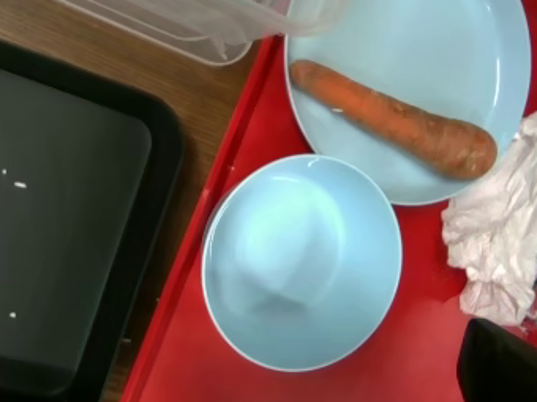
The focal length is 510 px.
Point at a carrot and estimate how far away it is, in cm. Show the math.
Location: (447, 142)
Edge pixels: (296, 86), (493, 163)
Size in the image = sqrt((493 - 296)^2 + (163 - 86)^2) = 212 px
Real size ≈ 13.4 cm
Distance from the camera = focal length * real size / size in the image = 510 * 13.4 / 212 = 32.2 cm
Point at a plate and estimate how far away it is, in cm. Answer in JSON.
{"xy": [427, 40], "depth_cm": 34.3}
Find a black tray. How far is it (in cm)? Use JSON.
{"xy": [24, 115], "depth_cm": 27.4}
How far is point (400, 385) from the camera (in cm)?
35.8
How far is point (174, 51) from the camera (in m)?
0.298
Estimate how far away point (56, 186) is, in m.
0.281
